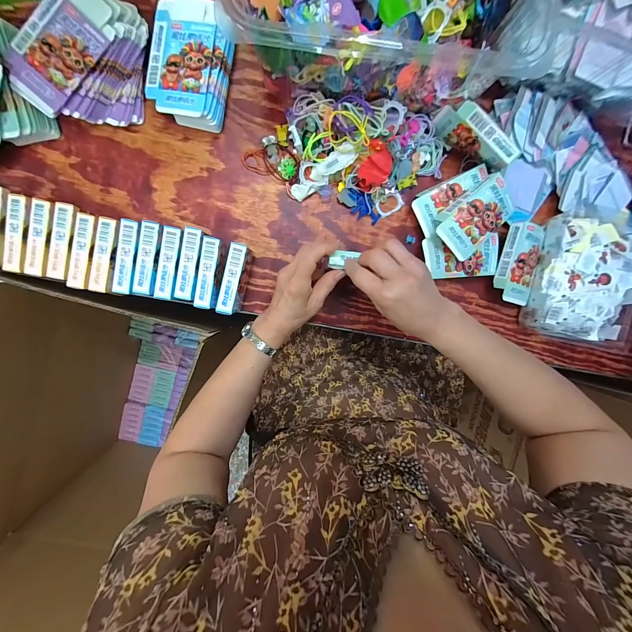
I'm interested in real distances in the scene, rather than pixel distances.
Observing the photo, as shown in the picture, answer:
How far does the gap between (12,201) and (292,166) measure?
13.67 inches

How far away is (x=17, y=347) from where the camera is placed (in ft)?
1.600

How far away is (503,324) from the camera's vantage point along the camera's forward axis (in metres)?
0.483

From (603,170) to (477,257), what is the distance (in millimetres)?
272

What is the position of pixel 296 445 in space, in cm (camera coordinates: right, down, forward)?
(-1.8, 11.6, 25.1)

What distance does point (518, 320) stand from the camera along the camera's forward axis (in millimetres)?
480

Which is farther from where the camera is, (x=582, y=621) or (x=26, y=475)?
(x=26, y=475)

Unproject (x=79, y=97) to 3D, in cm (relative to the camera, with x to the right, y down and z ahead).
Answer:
(-30.4, -28.1, 36.2)

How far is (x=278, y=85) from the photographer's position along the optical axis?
38.7 cm

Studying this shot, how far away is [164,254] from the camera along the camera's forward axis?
0.360 m

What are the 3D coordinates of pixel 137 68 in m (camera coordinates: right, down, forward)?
(-0.242, -0.336, 0.382)

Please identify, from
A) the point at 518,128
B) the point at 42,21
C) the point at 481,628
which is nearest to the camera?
the point at 481,628

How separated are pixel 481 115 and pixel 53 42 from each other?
21.57 inches

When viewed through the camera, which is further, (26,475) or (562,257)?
(26,475)

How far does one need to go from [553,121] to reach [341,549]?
2.063ft

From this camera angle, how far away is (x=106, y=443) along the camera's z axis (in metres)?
0.865

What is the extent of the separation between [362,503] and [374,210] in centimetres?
38.8

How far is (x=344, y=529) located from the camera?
0.192 meters

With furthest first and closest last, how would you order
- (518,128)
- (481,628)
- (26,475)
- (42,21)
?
(26,475)
(518,128)
(42,21)
(481,628)

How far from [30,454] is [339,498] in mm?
699

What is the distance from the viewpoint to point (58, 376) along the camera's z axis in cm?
59.4

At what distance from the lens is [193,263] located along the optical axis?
0.364 meters

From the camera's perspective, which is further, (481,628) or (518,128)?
(518,128)
